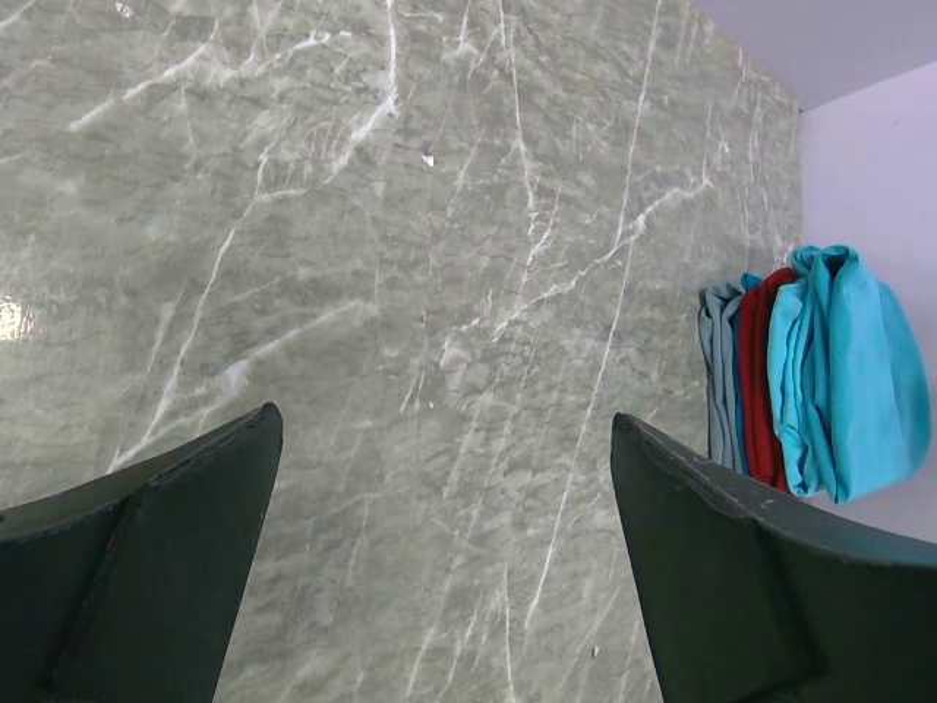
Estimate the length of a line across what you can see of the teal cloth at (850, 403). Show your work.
True span ~ 21.0 cm
Edge pixels: (828, 248), (863, 494)
Span in the image = sqrt((863 - 828)**2 + (494 - 248)**2) = 248 px
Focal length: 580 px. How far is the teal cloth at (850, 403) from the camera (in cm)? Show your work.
Distance from the camera = focal length * true span / span in the image = 580 * 21.0 / 248 = 49.1 cm
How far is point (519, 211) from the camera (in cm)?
42.2
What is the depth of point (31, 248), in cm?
23.9
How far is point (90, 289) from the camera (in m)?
0.252
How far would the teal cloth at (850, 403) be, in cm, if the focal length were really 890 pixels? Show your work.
Distance from the camera = focal length * true span / span in the image = 890 * 21.0 / 248 = 75.4 cm
